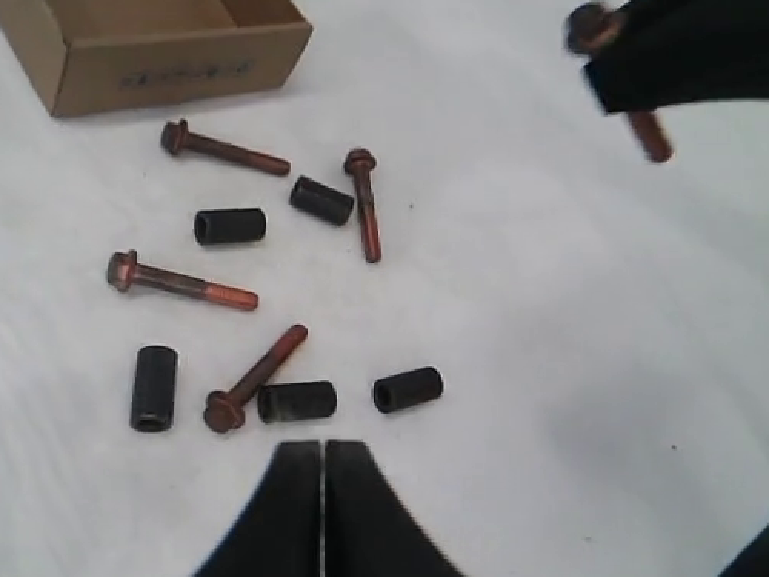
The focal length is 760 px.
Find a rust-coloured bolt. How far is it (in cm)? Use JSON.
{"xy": [177, 139], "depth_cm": 39.5}
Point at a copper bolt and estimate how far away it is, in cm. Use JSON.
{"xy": [359, 165], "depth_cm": 44.4}
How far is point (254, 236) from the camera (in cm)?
39.1
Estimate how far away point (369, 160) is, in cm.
44.7
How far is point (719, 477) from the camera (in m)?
0.458
